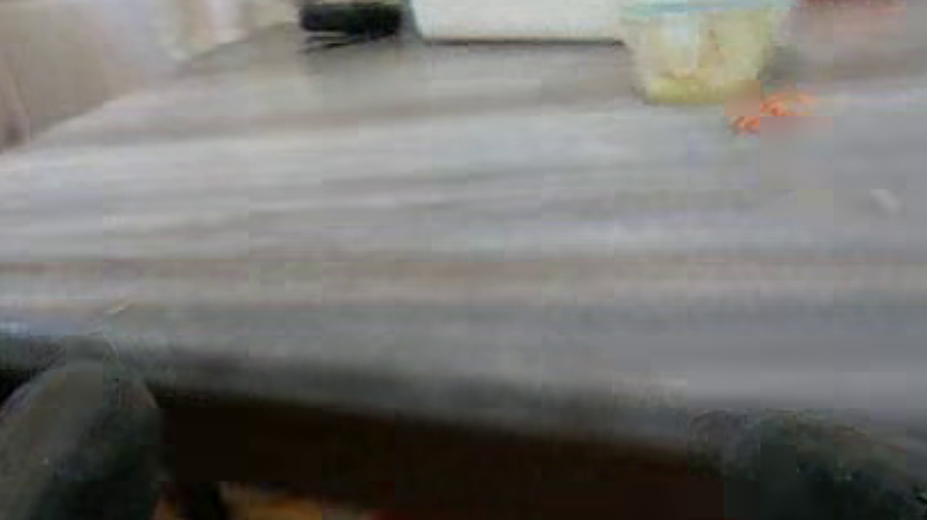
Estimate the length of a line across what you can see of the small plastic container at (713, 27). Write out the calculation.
Physical size: about 6.3 cm
Endpoints: (624, 36), (783, 21)
Apparent size = sqrt((783 - 624)^2 + (36 - 21)^2) = 160 px
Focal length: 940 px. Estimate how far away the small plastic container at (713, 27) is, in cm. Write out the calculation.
Distance from the camera = focal length * physical size / apparent size = 940 * 6.3 / 160 = 37.0 cm
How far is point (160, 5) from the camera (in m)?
0.98
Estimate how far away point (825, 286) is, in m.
0.23
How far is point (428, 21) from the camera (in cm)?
58.7
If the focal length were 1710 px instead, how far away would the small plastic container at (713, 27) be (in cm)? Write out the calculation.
Distance from the camera = focal length * physical size / apparent size = 1710 * 6.3 / 160 = 67.3 cm
